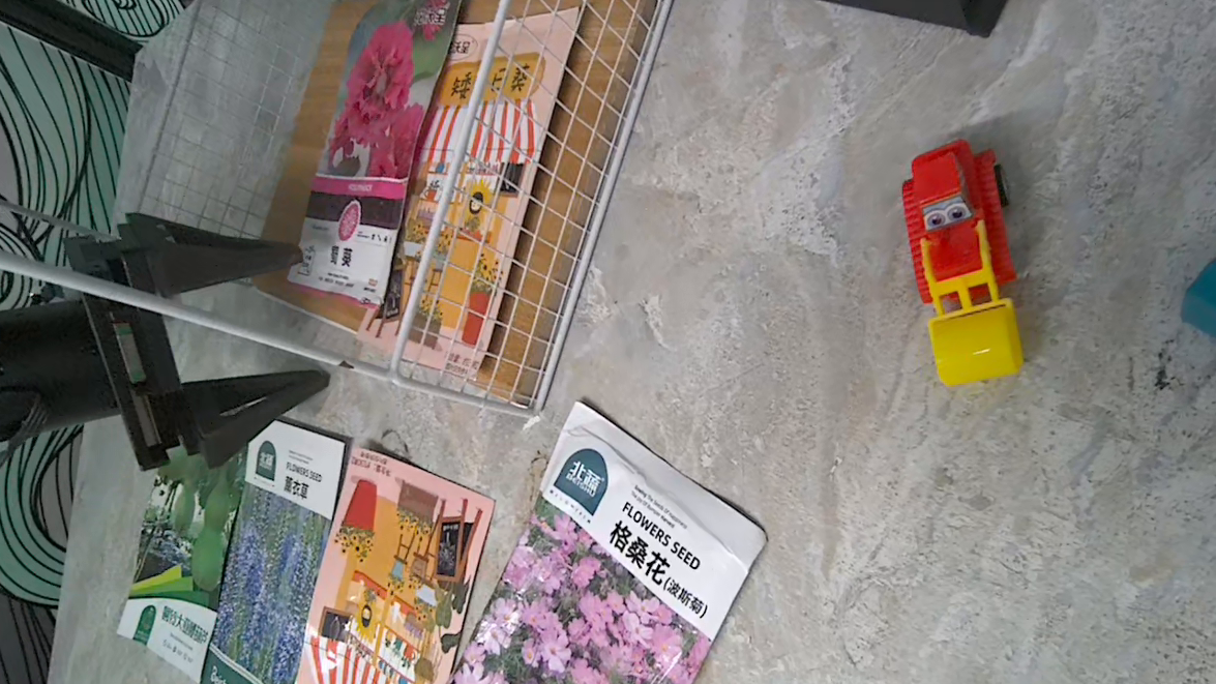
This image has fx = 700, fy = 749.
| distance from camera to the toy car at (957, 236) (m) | 0.218 |
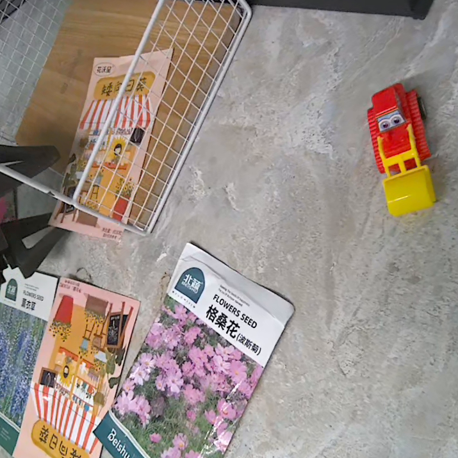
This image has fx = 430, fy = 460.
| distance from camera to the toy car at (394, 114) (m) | 0.242 |
